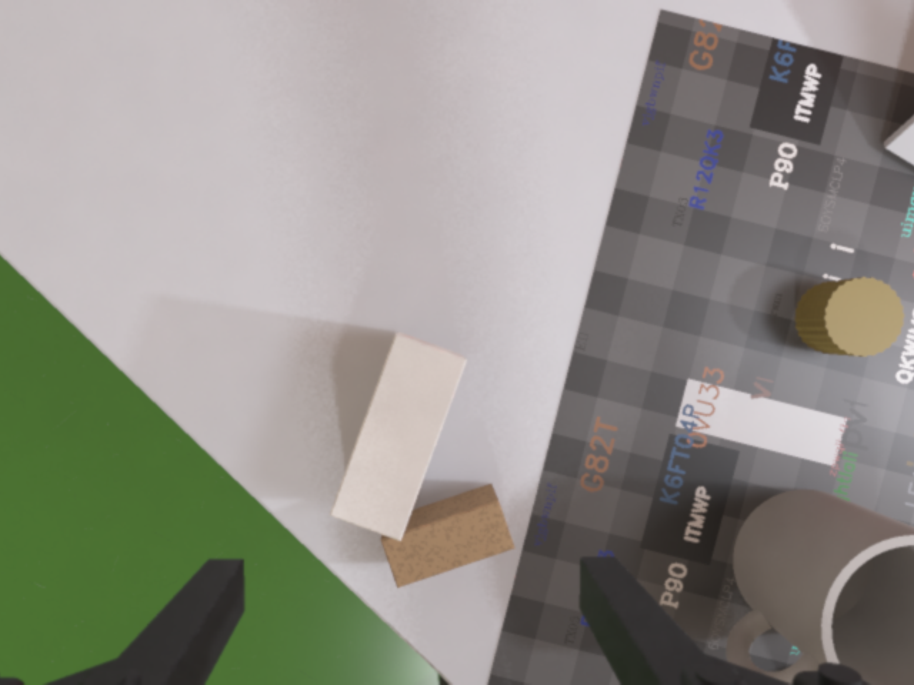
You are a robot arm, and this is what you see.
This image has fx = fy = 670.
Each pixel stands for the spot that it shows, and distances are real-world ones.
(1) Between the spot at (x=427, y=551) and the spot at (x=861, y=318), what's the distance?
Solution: about 228 millimetres
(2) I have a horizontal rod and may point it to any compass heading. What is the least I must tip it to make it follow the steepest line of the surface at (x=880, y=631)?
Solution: about 90°
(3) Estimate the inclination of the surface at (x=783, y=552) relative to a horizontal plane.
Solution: about 90°
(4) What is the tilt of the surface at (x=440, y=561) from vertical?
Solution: about 90°
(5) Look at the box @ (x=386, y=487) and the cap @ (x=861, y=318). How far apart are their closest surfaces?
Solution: about 169 millimetres
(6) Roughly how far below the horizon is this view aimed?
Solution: about 87°
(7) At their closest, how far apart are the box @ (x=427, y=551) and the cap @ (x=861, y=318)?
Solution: about 172 millimetres
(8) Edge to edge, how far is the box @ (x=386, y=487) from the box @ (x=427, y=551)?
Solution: about 4 millimetres
